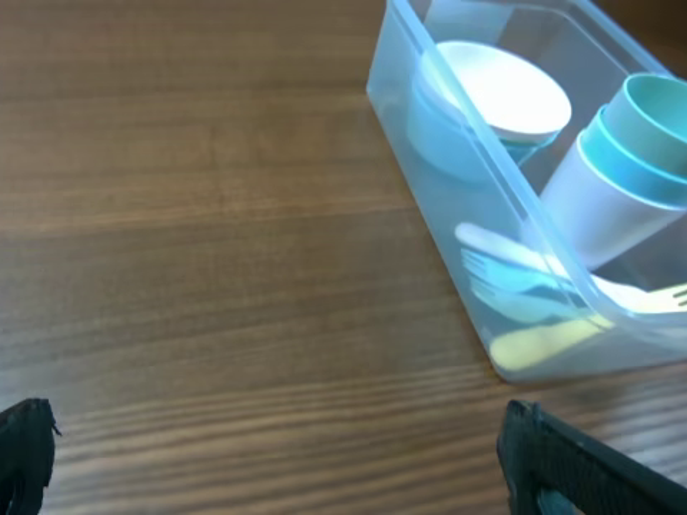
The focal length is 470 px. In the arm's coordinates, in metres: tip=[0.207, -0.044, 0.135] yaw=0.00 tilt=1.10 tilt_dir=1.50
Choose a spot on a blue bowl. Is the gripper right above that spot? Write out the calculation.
Blue bowl: at (660, 186)
Going straight down, the gripper lands: below the picture
Offset right in the picture ≈ 0.217 m
Offset up in the picture ≈ 0.151 m
Picture right, in the arm's axes = (cos(yaw), sin(yaw)) = (cos(0.00), sin(0.00)) = (1.000, 0.000)
Picture up, in the arm's axes = (-sin(yaw), cos(yaw)) = (0.000, 1.000)
Move = offset right · picture right + offset up · picture up = 0.217 · (1.000, 0.000) + 0.151 · (0.000, 1.000) = (0.217, 0.151) m
Target = tip + move = (0.207, -0.044) + (0.217, 0.151) = (0.424, 0.107) m
Length of the move = √(0.217² + 0.151²) = 0.264 m
Lined up (within 0.02 m)? 0.264 ≥ 0.02, so no
